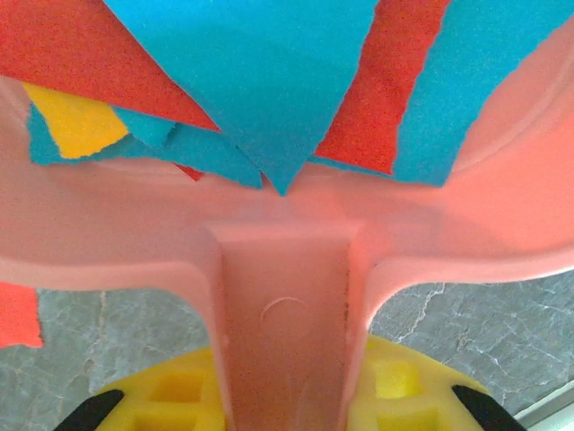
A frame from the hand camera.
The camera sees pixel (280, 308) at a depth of 3 inches.
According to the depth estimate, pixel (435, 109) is 3 inches from the camera.
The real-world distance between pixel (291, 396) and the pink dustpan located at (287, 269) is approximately 1 inch.
